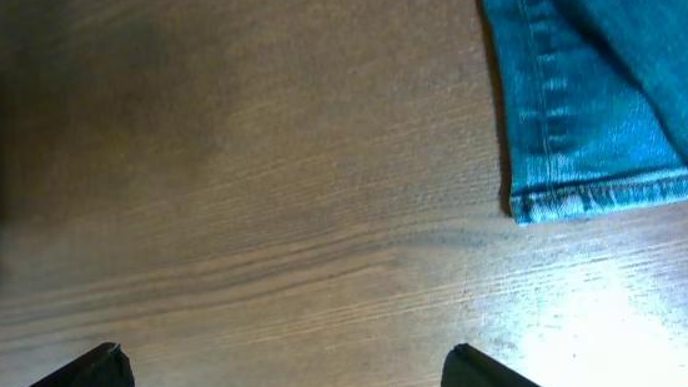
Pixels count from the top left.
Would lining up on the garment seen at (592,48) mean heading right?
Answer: yes
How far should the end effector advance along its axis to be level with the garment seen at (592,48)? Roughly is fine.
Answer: The garment seen at (592,48): 13 centimeters.
